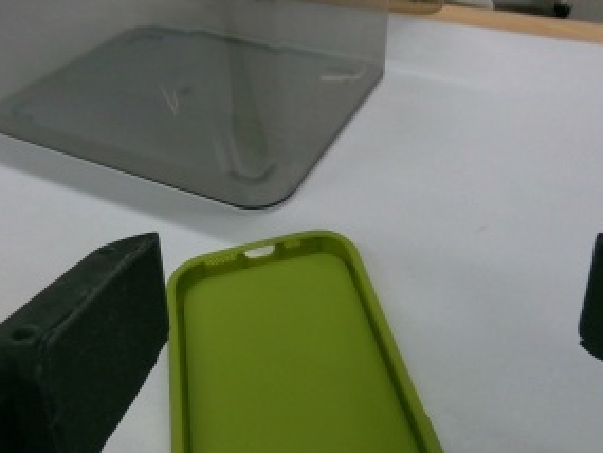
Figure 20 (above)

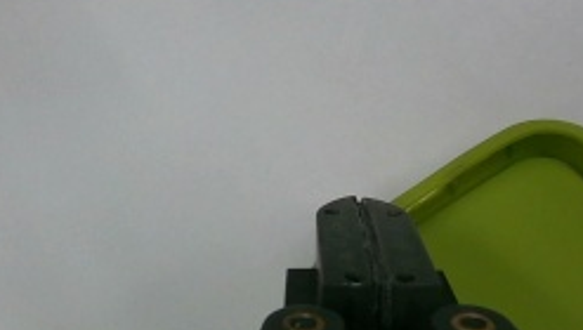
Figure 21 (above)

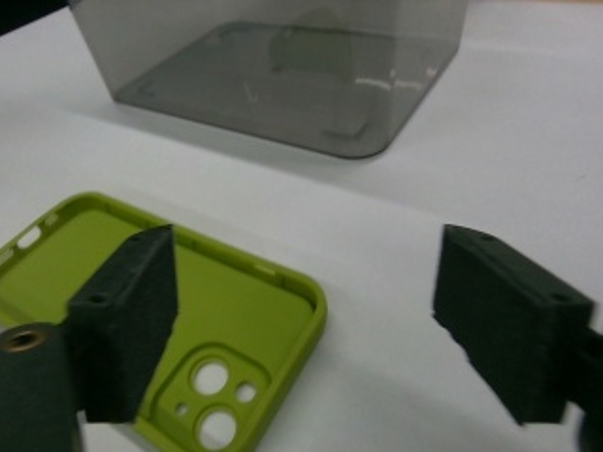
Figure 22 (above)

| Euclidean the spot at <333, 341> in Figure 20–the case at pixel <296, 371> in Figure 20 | 1.7 cm |
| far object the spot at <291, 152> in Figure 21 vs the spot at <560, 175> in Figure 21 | the spot at <291, 152> in Figure 21 |
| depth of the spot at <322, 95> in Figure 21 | 14.7 cm |
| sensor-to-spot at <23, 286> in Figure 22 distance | 17.8 cm |
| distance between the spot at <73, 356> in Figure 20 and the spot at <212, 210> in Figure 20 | 16.2 cm |
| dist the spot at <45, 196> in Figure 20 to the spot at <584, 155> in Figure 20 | 28.2 cm |
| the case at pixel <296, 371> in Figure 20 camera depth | 16.1 cm |
